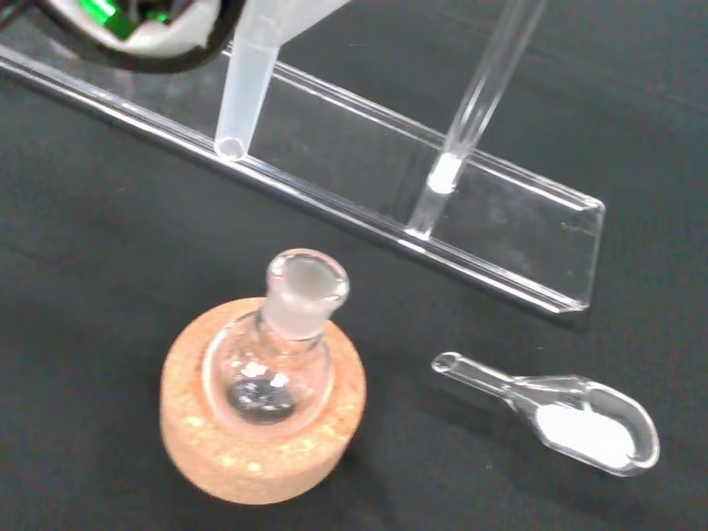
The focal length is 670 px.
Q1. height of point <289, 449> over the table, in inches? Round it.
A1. 1

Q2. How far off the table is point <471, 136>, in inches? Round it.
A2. 2

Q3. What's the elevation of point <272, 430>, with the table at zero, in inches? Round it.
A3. 1

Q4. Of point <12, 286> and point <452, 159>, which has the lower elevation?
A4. point <12, 286>

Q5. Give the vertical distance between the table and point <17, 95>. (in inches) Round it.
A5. 0

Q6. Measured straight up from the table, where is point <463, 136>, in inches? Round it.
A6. 2

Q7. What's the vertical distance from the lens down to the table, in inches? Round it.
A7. 10

